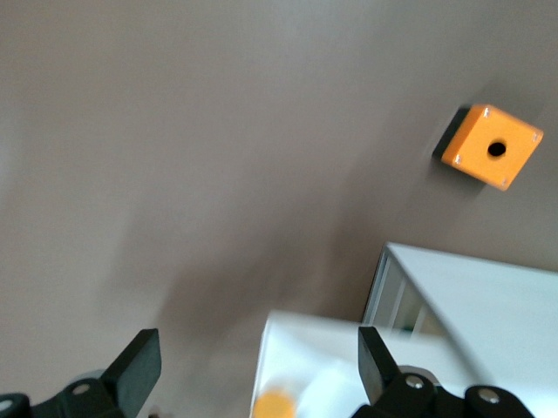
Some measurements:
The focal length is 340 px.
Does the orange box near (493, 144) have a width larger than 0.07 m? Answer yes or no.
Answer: yes
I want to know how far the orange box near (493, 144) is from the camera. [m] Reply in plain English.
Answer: In camera coordinates, the orange box near (493, 144) has a depth of 0.393 m.
